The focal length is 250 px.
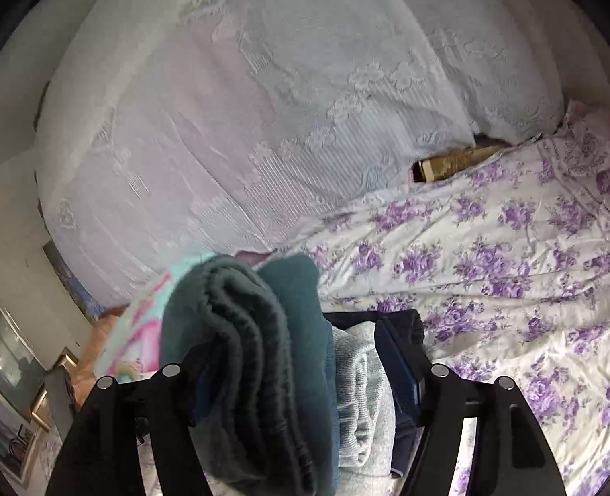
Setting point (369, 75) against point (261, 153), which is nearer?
point (369, 75)

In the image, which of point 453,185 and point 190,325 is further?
point 453,185

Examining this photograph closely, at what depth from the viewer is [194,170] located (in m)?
0.49

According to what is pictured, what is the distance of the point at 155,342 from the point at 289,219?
37.1 centimetres

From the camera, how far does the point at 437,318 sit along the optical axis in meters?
0.26

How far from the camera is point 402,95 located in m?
0.28

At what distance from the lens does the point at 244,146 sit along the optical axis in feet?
1.40

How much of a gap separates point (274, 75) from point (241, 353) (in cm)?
39.8

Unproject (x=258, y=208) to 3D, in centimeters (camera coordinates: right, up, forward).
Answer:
(-9.7, 8.4, 50.8)

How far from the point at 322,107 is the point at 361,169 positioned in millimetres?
114

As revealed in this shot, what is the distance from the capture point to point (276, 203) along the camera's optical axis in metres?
0.48

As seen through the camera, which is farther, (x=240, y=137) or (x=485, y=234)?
(x=240, y=137)

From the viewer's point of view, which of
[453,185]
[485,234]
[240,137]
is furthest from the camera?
[240,137]

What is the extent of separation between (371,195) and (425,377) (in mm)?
336

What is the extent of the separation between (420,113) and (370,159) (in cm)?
10.7

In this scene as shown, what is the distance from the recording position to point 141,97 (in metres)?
0.41

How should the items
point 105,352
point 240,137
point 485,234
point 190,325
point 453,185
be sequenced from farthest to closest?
point 105,352, point 240,137, point 453,185, point 485,234, point 190,325

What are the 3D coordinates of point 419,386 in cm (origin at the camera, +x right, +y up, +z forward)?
(3.7, -4.4, 6.5)

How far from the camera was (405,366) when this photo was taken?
0.246 feet

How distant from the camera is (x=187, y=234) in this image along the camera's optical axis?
0.60 meters

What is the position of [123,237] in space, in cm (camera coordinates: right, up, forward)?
(-59.4, 4.0, 65.2)

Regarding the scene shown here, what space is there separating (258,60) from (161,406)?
1.473 ft

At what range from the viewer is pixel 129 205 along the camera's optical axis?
578mm
